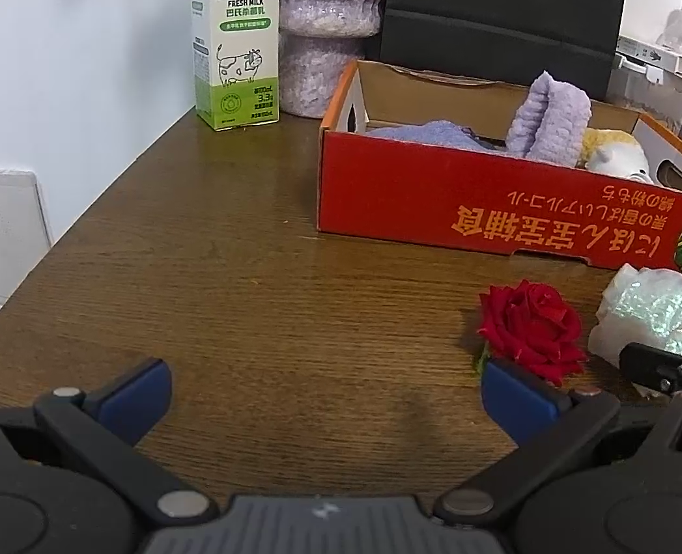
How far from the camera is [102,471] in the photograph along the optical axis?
6.6cm

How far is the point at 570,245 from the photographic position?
0.30 meters

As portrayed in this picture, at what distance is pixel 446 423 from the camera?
204 millimetres

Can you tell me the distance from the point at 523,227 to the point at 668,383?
153 mm

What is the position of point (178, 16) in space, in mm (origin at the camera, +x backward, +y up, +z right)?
(-547, 340, -213)

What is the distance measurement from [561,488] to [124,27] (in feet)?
2.30

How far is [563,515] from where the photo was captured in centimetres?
5.6

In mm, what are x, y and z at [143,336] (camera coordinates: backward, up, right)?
(-232, -31, -100)

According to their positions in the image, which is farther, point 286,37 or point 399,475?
point 286,37

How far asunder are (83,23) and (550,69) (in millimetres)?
616

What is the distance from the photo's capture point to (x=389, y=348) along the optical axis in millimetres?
240

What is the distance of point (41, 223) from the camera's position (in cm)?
75.0

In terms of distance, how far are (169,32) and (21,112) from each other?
0.31m

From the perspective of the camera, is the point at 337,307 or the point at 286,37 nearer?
the point at 337,307

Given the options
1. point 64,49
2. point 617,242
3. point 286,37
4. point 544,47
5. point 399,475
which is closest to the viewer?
point 399,475

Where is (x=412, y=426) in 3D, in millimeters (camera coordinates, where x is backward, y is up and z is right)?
(-202, -65, 31)

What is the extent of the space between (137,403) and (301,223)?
226 mm

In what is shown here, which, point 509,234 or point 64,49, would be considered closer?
point 509,234

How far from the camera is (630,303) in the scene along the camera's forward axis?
19.8 cm

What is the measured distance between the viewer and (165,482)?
0.07 metres

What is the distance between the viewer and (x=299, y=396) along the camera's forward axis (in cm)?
21.2

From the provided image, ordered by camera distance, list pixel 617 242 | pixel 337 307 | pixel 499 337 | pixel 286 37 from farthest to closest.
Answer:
1. pixel 286 37
2. pixel 617 242
3. pixel 337 307
4. pixel 499 337

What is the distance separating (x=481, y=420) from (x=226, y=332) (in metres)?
0.13
